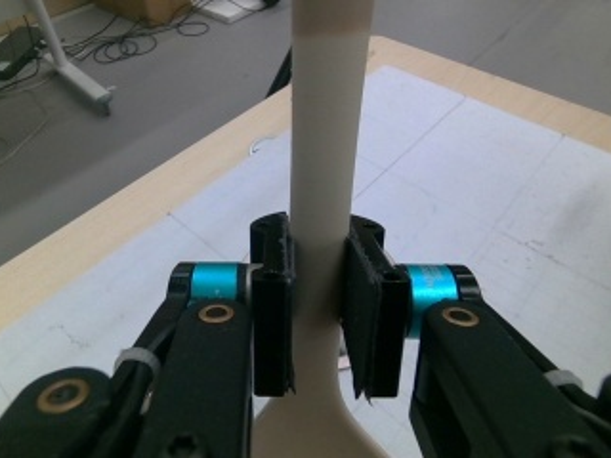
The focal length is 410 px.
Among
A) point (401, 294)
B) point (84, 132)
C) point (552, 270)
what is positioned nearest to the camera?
point (401, 294)

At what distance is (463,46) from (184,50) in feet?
4.430

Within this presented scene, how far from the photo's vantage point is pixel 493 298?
0.372 meters

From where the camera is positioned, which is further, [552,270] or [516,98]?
[516,98]

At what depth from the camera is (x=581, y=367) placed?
13.19 inches

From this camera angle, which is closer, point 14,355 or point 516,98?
point 14,355

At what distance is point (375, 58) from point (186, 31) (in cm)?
174.2

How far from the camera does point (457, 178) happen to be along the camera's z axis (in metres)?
0.467

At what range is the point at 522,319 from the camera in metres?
0.361

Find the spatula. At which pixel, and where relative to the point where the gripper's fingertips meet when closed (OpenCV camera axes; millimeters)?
[323,144], offset (2, -24, -27)

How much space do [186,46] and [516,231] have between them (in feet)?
6.411

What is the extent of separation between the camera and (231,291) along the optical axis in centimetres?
8.1

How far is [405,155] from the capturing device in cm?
49.0

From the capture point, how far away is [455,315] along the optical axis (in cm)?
7.4

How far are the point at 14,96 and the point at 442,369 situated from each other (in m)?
2.111

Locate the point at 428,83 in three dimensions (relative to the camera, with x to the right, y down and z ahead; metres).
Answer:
(0.171, -0.205, 0.593)

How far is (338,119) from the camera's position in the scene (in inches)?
3.33

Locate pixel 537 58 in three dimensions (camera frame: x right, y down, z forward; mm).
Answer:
(1078, -799, 2008)
